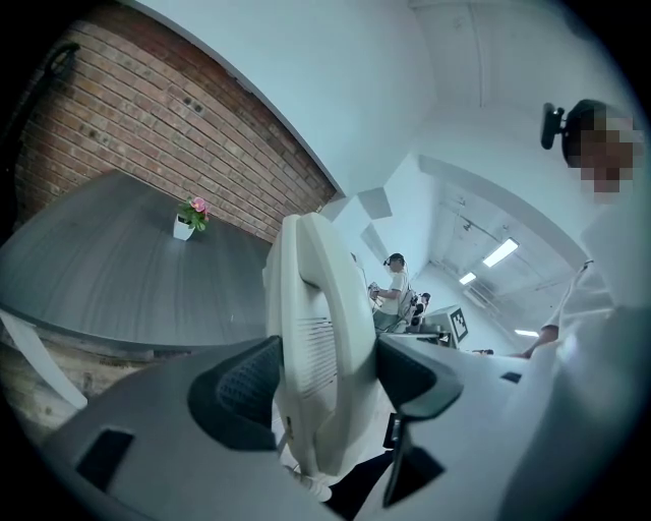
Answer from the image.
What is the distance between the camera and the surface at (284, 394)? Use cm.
The surface at (284, 394) sits about 7.6 cm away.
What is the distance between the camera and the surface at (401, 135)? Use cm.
The surface at (401, 135) sits about 104.7 cm away.
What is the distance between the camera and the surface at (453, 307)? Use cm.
The surface at (453, 307) sits about 22.2 cm away.
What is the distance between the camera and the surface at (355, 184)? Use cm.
The surface at (355, 184) sits about 112.0 cm away.
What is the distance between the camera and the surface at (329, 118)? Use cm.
The surface at (329, 118) sits about 69.7 cm away.
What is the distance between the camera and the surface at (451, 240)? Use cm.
The surface at (451, 240) sits about 323.3 cm away.
